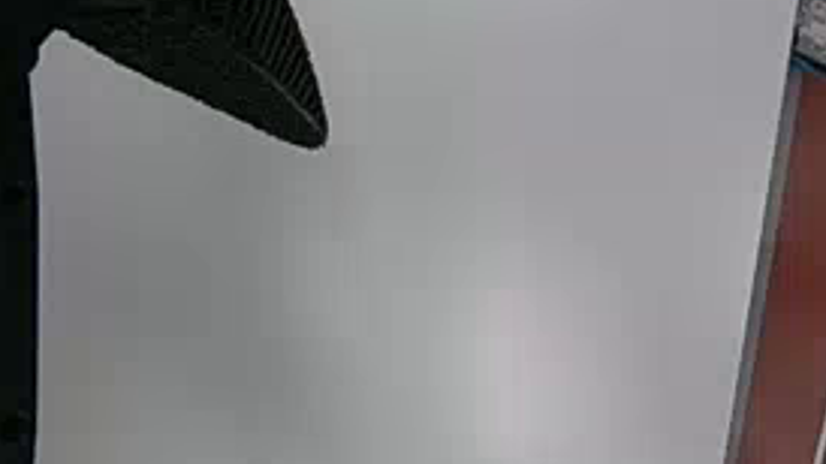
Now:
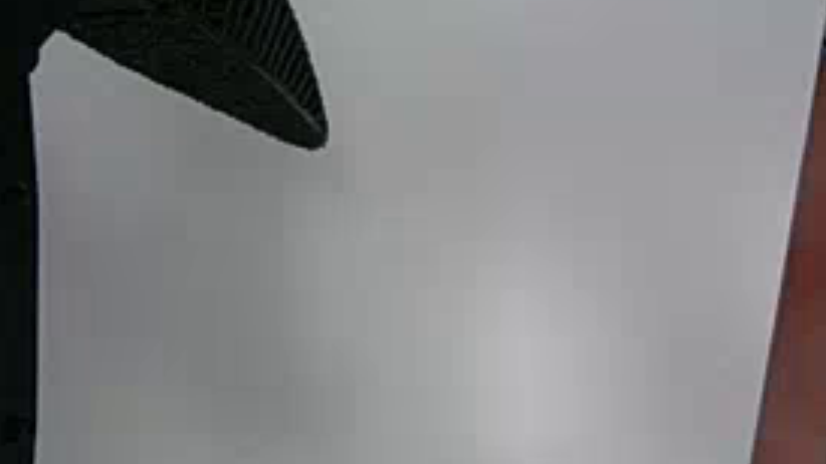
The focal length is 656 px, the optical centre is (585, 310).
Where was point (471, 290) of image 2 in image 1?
[456, 288]
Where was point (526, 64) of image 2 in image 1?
[508, 80]
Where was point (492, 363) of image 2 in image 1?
[475, 356]
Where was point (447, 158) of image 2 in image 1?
[434, 165]
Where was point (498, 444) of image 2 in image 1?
[481, 434]
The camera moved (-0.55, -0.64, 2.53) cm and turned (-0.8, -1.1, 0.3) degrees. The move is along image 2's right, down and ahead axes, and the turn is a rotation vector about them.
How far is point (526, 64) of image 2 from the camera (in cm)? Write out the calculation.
Match in image 1: (508, 80)
Lens distortion: small
Without the rotation = (508, 80) rotated by (0.8, 1.1, -0.3) degrees = (519, 71)
Shift in x = 519 - 526 = -7 px, too small to triangulate
Depth by eye ~ 29.6 cm
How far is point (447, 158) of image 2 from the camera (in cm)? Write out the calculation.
Match in image 1: (434, 165)
Lens distortion: small
Without the rotation = (434, 165) rotated by (0.8, 1.1, -0.3) degrees = (446, 157)
Shift in x = 446 - 447 = -1 px, too small to triangulate
Depth by eye ~ 28.5 cm
